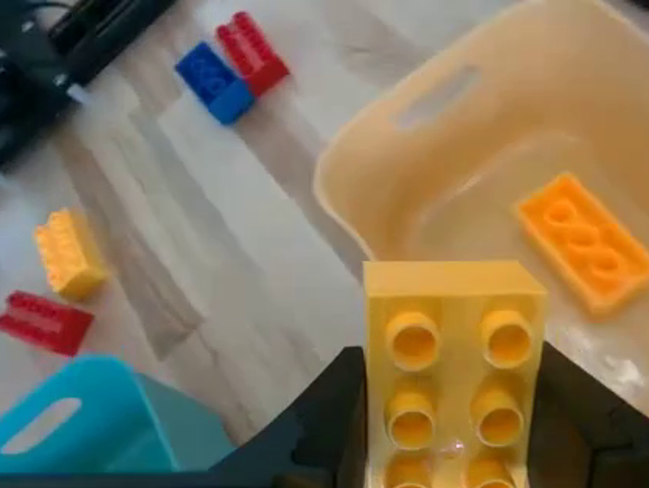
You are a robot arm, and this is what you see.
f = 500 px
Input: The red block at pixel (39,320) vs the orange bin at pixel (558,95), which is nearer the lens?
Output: The orange bin.
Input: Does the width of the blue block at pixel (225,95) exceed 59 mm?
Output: No.
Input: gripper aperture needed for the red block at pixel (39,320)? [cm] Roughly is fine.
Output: 3 cm.
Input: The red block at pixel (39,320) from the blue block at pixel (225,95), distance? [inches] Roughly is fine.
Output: 8 in.
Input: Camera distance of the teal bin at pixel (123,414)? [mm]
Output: 273 mm.
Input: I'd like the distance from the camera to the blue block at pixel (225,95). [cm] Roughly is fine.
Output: 35 cm.
